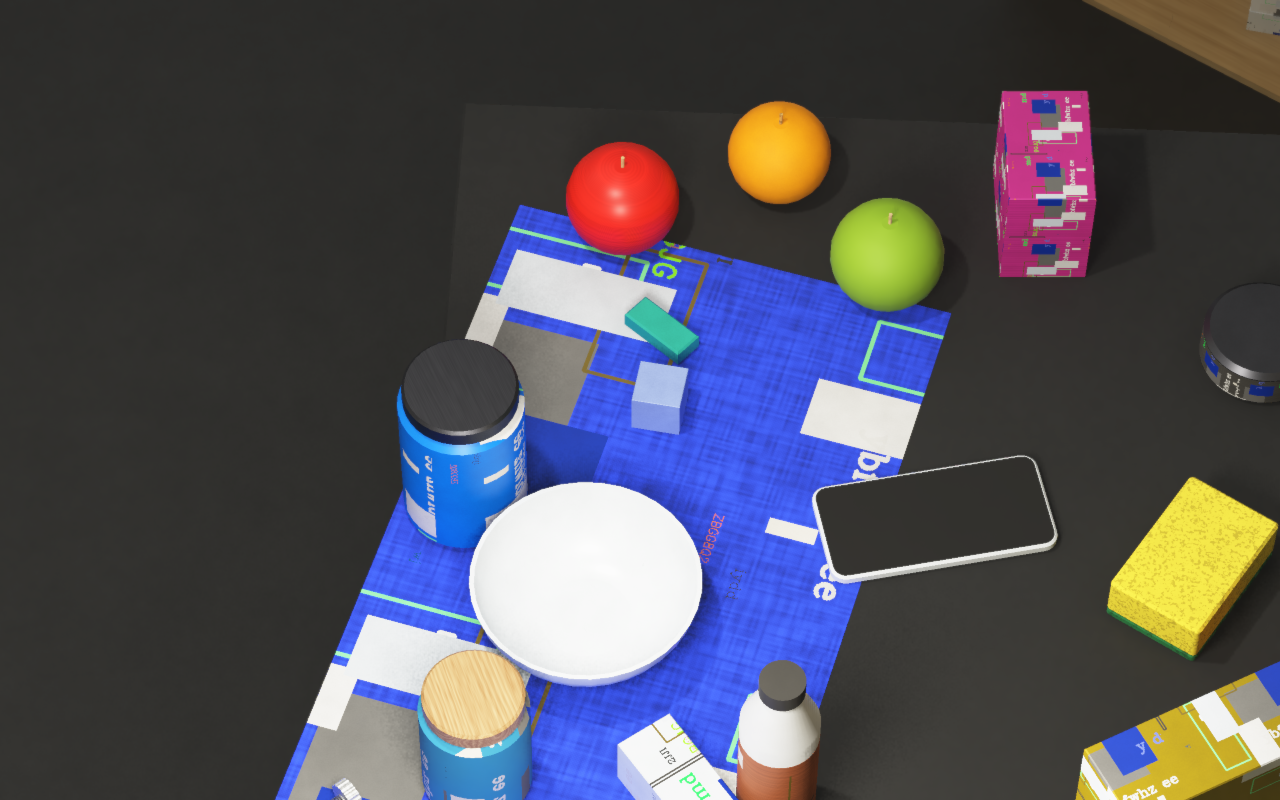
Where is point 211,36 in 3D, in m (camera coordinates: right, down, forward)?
(-0.407, -0.346, 4.167)

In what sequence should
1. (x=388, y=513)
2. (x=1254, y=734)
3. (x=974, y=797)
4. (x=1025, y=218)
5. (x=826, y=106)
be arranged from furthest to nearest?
(x=826, y=106), (x=388, y=513), (x=1025, y=218), (x=974, y=797), (x=1254, y=734)

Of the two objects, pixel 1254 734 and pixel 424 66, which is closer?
pixel 1254 734

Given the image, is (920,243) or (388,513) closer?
(920,243)

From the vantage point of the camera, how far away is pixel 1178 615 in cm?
291.8

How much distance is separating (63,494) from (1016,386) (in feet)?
3.660

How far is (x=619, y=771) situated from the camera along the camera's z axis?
287.9cm

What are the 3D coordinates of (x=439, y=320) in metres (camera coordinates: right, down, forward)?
(-0.182, -0.072, 3.979)

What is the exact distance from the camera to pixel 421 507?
2.962 metres

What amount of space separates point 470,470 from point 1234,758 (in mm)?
604

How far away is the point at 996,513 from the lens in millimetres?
2999

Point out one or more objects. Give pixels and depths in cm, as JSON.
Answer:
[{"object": "bottle", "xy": [778, 737], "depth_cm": 276.2}, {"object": "box", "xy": [1044, 183], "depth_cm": 305.6}]

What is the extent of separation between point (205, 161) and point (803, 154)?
3.615 ft

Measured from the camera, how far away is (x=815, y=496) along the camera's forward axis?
3.006 metres

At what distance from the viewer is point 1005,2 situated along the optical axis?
4195 mm

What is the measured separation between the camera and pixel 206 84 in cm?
413.4

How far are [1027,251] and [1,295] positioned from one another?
48.73 inches

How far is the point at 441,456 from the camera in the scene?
2.895 m
